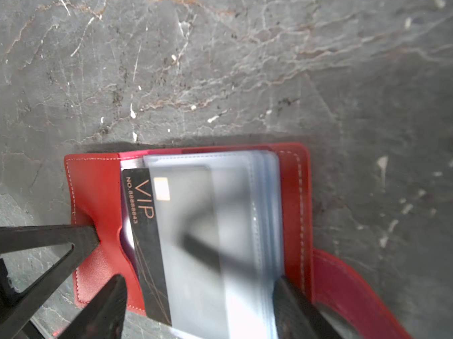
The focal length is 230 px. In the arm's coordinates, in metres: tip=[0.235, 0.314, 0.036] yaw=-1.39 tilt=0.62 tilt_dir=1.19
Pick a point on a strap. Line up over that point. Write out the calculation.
Strap: at (342, 290)
Going straight down, the gripper lands at: (213, 270)
Offset right in the image ≈ 0.052 m
Offset up in the image ≈ 0.002 m
Image right, in the arm's axes = (cos(yaw), sin(yaw)) = (cos(-1.39), sin(-1.39)) = (0.180, -0.984)
Image up, in the arm's axes = (-sin(yaw), cos(yaw)) = (0.984, 0.180)
Move = offset right × image right + offset up × image up = 0.052 × (0.180, -0.984) + 0.002 × (0.984, 0.180) = (0.011, -0.051) m
Goal = tip + move = (0.235, 0.314) + (0.011, -0.051) = (0.246, 0.263) m
Length of the move = √(0.011² + (-0.051)²) = 0.052 m
Lined up already (within 0.02 m)? 0.052 ≥ 0.02, so no
